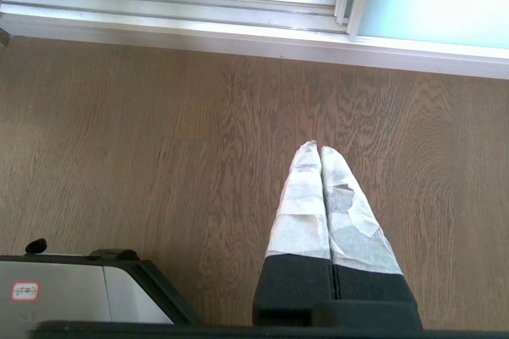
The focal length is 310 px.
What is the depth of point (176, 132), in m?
0.66
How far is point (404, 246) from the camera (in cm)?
62.0
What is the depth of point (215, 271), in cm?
60.7
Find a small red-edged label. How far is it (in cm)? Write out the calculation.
Position in the image: (24, 291)
Edge pixels: (12, 291), (38, 291)
Size in pixels = 38 − 12 = 26 px
Physical size ≈ 3.1 cm
Depth = focal length × physical size ÷ size in pixels = 310 × 3.1 ÷ 26 = 37.0 cm
